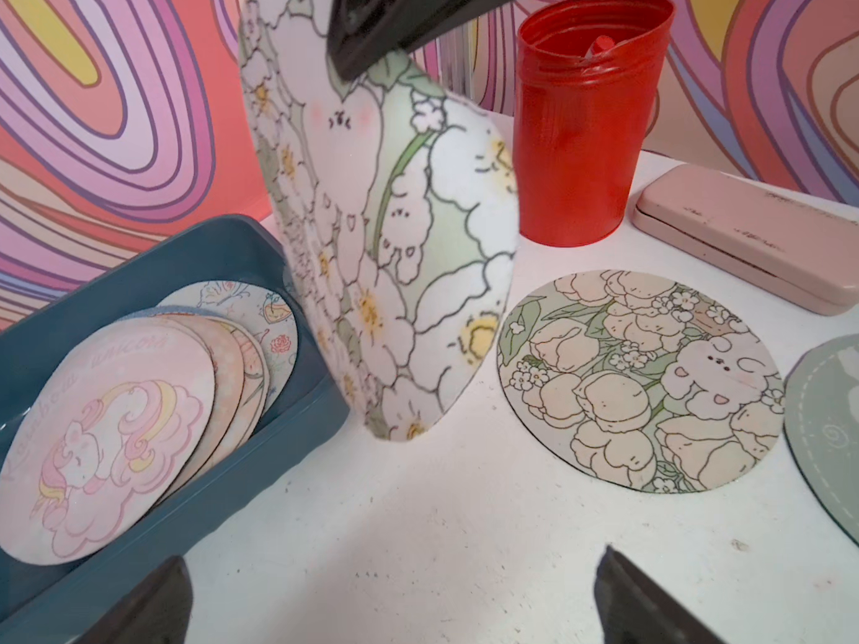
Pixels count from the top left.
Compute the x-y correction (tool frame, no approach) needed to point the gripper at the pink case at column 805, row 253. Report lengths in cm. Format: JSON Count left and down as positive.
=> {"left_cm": -29.4, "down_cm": -0.9}
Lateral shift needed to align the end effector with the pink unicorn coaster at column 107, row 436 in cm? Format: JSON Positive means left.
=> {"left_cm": 20.6}
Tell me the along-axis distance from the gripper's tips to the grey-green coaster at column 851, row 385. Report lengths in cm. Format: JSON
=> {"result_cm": 15.9}
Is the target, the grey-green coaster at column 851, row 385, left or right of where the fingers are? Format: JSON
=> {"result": "right"}
